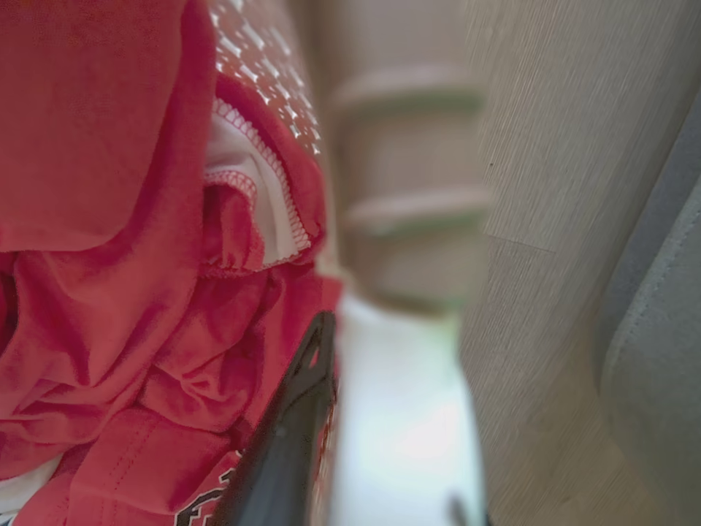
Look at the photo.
If you measured straight from the surface at (607, 208) to the surface at (545, 312) with a ruler, what would you get? Answer: 11.1 cm
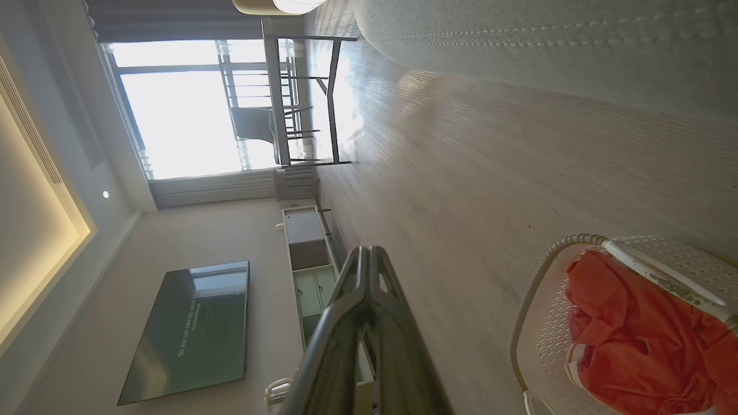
If you measured straight from the surface at (280, 306) to the surface at (198, 377) with a ruler, what would you get? Answer: 70.5 cm
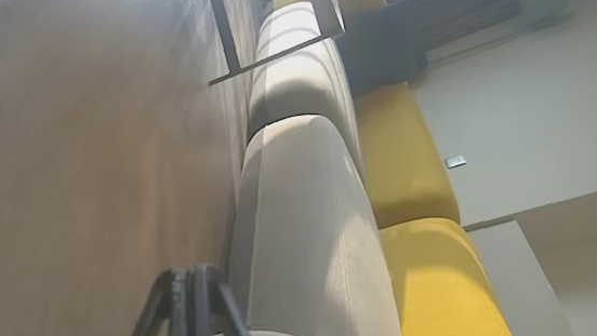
If you measured straight from the surface at (57, 98) to the surface at (239, 129) with a ruler, what would you get? Answer: 106.1 cm
